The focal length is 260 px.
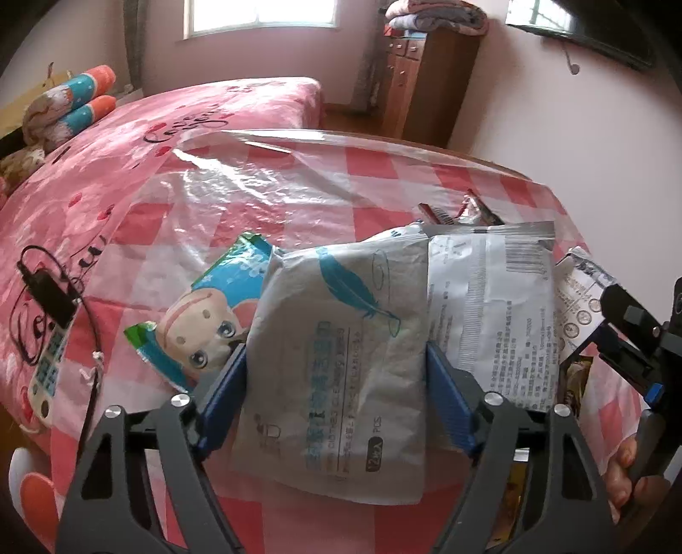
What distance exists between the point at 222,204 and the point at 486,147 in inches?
48.72

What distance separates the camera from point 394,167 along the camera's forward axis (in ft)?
0.913

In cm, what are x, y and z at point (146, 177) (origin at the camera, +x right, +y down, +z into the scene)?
(-39.7, -21.1, 40.9)

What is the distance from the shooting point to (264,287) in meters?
0.114

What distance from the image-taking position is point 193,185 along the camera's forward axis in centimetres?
22.4

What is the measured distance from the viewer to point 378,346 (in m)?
0.105

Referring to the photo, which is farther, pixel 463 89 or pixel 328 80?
pixel 328 80

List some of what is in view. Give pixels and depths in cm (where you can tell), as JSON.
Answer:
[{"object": "blue cartoon-face wrapper", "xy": [204, 315], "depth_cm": 11.9}, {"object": "remote control", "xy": [51, 353]}, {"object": "wooden cabinet", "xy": [426, 81], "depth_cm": 103.6}, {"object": "pink bed", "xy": [170, 114], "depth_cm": 67.5}, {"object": "red-and-white checked table", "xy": [298, 170], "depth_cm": 25.2}, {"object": "grey wipes pouch", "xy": [341, 341], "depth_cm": 10.5}]

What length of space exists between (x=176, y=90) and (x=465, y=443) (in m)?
1.894

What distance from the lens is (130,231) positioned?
181 mm

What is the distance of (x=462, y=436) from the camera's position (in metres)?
0.064

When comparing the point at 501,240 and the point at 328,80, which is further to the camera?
the point at 328,80

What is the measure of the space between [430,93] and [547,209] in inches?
48.43

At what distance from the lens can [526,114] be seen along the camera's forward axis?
0.666 meters

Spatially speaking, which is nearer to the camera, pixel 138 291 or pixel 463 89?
pixel 138 291

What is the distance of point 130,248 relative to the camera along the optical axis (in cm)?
17.0

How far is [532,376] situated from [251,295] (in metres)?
0.148

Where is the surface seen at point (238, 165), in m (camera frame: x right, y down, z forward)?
(-0.107, -0.123, 0.250)
